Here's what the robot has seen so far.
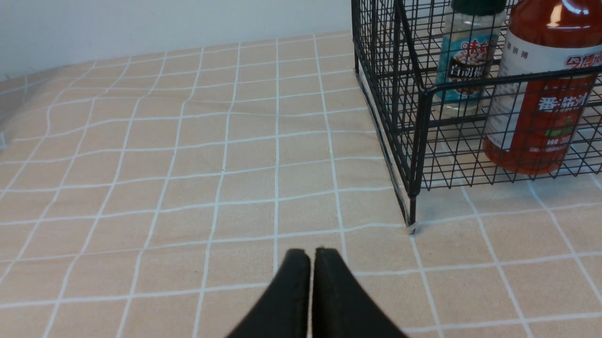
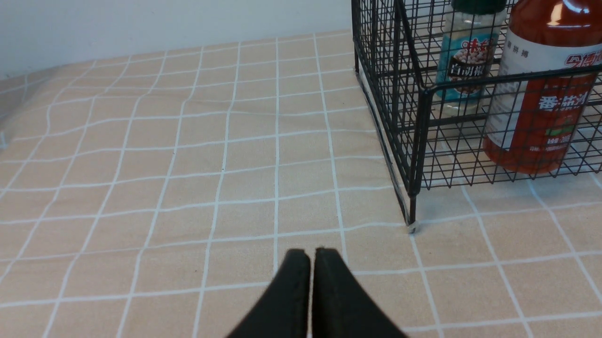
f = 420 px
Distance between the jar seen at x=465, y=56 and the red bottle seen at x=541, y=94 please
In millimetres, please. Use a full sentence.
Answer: The red bottle seen at x=541, y=94 lies at a distance from the jar seen at x=465, y=56 of about 68 millimetres.
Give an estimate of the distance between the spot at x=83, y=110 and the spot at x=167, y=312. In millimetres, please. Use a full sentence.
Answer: Measured in 3D, the distance from the spot at x=83, y=110 to the spot at x=167, y=312 is 275 millimetres.
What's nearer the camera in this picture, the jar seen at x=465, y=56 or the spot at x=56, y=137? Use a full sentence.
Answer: In the depth comparison of the jar seen at x=465, y=56 and the spot at x=56, y=137, the closer one is the jar seen at x=465, y=56.
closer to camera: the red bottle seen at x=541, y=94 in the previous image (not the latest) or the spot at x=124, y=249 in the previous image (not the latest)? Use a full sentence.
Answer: Weighing the red bottle seen at x=541, y=94 in the previous image (not the latest) against the spot at x=124, y=249 in the previous image (not the latest) for camera distance, the nearer is the red bottle seen at x=541, y=94 in the previous image (not the latest).
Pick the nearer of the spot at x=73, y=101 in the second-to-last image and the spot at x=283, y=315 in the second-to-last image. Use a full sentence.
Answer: From the camera's viewpoint, the closer of the spot at x=73, y=101 in the second-to-last image and the spot at x=283, y=315 in the second-to-last image is the spot at x=283, y=315 in the second-to-last image.
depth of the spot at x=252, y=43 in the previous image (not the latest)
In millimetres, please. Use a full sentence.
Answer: The spot at x=252, y=43 in the previous image (not the latest) sits 540 millimetres from the camera.
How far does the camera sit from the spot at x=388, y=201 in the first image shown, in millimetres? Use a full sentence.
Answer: The spot at x=388, y=201 in the first image shown is at a depth of 316 millimetres.
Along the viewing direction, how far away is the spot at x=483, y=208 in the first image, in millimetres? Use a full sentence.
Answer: The z-distance from the camera to the spot at x=483, y=208 in the first image is 302 millimetres.
